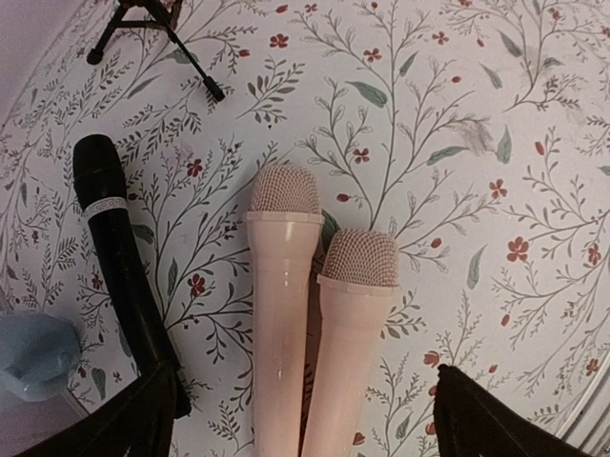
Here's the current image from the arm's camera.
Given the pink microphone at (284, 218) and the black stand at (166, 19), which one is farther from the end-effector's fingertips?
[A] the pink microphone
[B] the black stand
B
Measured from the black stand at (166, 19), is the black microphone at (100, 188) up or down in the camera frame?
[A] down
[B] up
A
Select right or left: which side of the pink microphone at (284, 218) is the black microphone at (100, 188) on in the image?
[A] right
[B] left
B
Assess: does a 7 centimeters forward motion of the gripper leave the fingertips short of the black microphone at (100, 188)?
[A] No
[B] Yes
B
